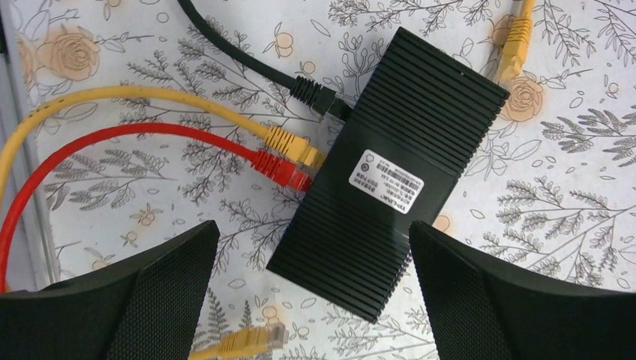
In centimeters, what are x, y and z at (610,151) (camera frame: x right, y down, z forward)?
(17.7, -1.9, 19.4)

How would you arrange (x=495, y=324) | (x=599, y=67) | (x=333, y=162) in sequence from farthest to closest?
(x=599, y=67) → (x=333, y=162) → (x=495, y=324)

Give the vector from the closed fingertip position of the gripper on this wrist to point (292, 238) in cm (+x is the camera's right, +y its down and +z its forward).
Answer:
(-1.2, 0.9, 1.7)

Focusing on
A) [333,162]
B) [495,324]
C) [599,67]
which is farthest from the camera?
[599,67]

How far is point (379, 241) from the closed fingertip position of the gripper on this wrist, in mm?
40

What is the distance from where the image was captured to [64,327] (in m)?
0.06

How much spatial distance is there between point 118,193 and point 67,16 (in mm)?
101

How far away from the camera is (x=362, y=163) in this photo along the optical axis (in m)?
0.16

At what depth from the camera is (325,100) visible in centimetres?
16.8

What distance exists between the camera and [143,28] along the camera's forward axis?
179mm

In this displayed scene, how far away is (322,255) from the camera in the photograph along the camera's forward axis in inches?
6.60

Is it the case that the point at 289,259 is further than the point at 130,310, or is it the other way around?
the point at 289,259

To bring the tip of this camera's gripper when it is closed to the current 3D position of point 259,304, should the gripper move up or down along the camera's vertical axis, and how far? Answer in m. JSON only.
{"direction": "down", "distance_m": 0.055}

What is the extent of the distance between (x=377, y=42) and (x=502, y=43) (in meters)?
0.07

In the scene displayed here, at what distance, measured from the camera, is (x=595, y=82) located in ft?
0.62

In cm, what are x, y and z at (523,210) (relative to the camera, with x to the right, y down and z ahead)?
(12.5, 1.7, 19.6)

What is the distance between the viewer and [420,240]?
13.4cm

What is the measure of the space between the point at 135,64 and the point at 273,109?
0.08 metres

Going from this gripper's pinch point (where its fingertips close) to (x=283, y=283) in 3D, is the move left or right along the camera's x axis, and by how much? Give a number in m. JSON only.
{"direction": "left", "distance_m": 0.020}

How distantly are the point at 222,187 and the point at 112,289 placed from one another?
0.12 m

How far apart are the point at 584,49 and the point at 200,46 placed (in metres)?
0.22

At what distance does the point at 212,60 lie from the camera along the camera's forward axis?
182 mm

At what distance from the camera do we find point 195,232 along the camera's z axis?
12.3 cm

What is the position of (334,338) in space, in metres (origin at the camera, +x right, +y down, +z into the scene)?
(0.009, 0.097, 0.201)

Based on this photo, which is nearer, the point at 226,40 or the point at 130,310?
the point at 130,310

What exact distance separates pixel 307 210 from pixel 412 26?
0.397 feet
